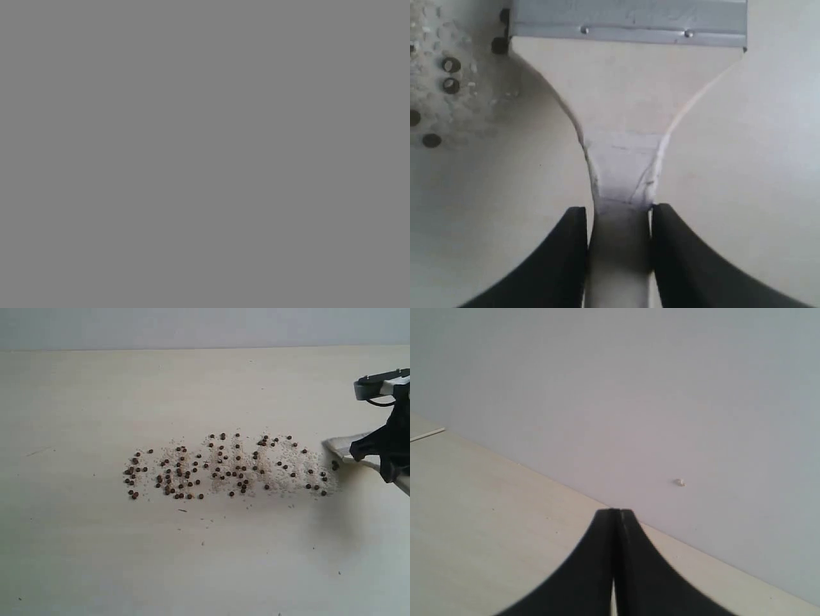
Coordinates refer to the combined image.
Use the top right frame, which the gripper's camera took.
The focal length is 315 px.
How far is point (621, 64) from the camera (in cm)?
10.7
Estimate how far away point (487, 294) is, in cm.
6.7
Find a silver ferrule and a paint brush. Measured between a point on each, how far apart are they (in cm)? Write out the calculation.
Silver ferrule: pixel (628, 22), depth ≈ 10.7 cm
Paint brush: pixel (624, 108), depth ≈ 10.8 cm
Difference in the image plane ≈ 2.9 cm
Depth difference = 10.8 - 10.7 = 0.1 cm
Straight-line distance = sqrt(difference in the image plane^2 + depth difference^2) = sqrt(2.9^2 + 0.1^2) = 2.9 cm
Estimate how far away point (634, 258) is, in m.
0.108
